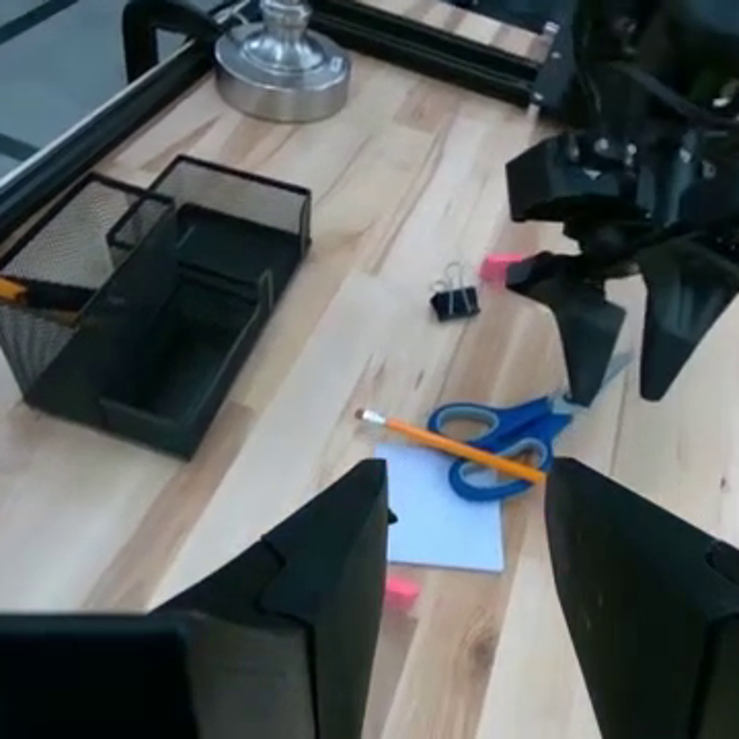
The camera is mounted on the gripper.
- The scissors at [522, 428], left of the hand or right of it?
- right
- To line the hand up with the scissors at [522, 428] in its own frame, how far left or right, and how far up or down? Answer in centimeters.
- right: 6.1 centimeters; down: 12.3 centimeters
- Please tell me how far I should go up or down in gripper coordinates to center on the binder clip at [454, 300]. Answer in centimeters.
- down: 6.1 centimeters
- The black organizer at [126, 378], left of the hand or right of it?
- left
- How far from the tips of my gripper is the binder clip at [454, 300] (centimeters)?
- 39.5 centimeters
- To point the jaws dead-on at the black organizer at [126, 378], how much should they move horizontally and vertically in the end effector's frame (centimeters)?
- left: 17.9 centimeters; down: 7.9 centimeters
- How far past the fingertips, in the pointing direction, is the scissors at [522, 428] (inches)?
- 11.8 inches
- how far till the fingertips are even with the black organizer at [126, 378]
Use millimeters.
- 271 millimeters
